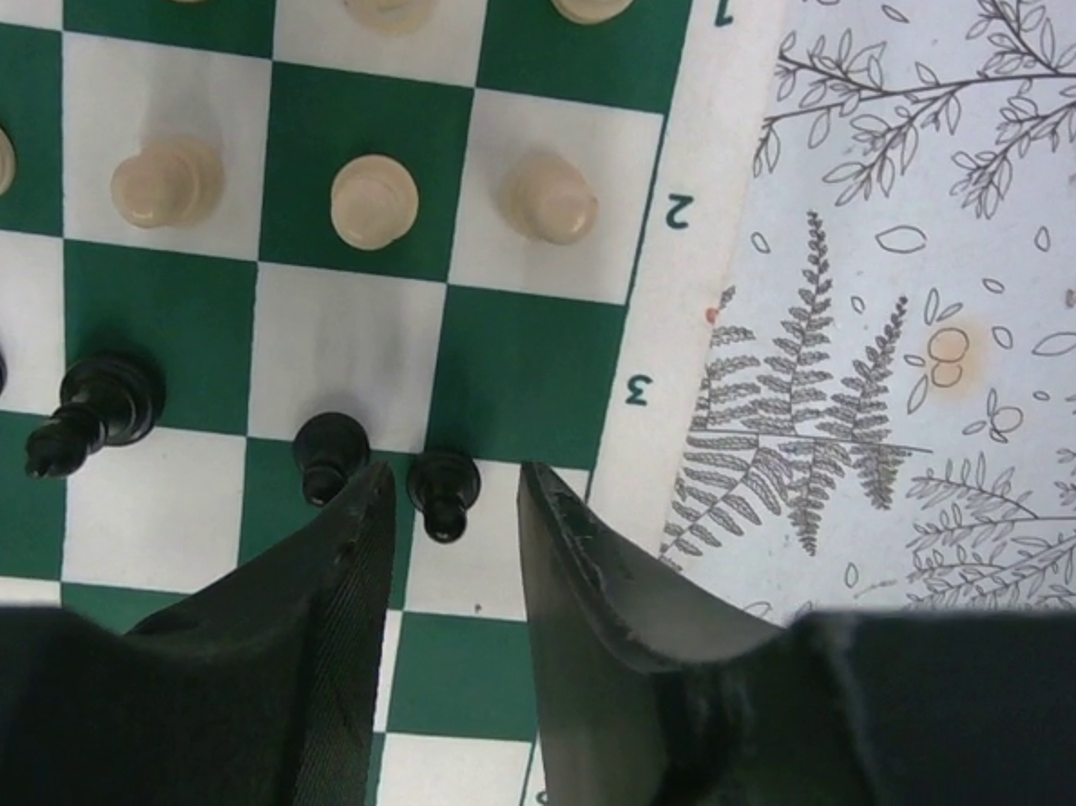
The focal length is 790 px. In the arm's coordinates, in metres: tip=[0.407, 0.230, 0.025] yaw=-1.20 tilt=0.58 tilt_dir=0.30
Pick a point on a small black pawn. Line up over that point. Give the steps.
Small black pawn: pixel (328, 444)
Going straight down, the gripper lands at: (455, 446)
Error right in the image ~ -0.025 m
Error up in the image ~ 0.003 m
Image right, in the arm's axes = (cos(yaw), sin(yaw)) = (cos(-1.20), sin(-1.20)) = (0.362, -0.932)
Image up, in the arm's axes = (-sin(yaw), cos(yaw)) = (0.932, 0.362)
Move = error right * image right + error up * image up = -0.025 * (0.362, -0.932) + 0.003 * (0.932, 0.362) = (-0.006, 0.024) m
New position = tip + move = (0.407, 0.230) + (-0.006, 0.024) = (0.401, 0.254) m
Distance to move = sqrt((-0.006)**2 + 0.024**2) = 0.025 m
Lined up already (within 0.02 m)? 0.025 >= 0.02, so no
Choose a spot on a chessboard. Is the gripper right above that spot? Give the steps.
Chessboard: pixel (504, 348)
Going straight down, the gripper lands at: (455, 446)
Error right in the image ~ 0.010 m
Error up in the image ~ 0.021 m
Image right, in the arm's axes = (cos(yaw), sin(yaw)) = (cos(-1.20), sin(-1.20)) = (0.362, -0.932)
Image up, in the arm's axes = (-sin(yaw), cos(yaw)) = (0.932, 0.362)
Move = error right * image right + error up * image up = 0.010 * (0.362, -0.932) + 0.021 * (0.932, 0.362) = (0.023, -0.002) m
New position = tip + move = (0.407, 0.230) + (0.023, -0.002) = (0.430, 0.228) m
Distance to move = sqrt(0.023**2 + (-0.002)**2) = 0.023 m
Lined up (within 0.02 m)? 0.023 >= 0.02, so no
